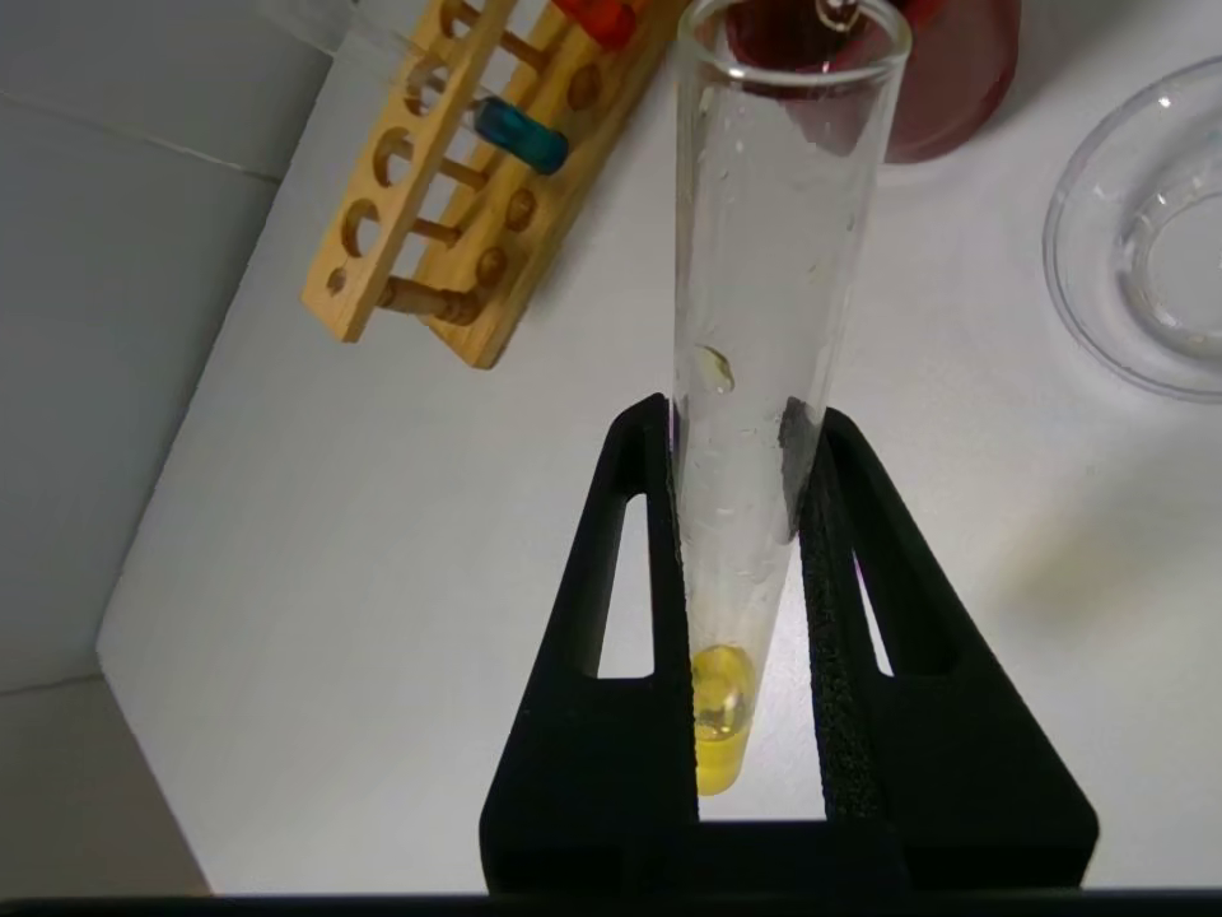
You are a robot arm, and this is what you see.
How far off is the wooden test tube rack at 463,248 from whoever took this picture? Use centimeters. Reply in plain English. Measured from the camera, the wooden test tube rack at 463,248 is 39.3 centimetres away.
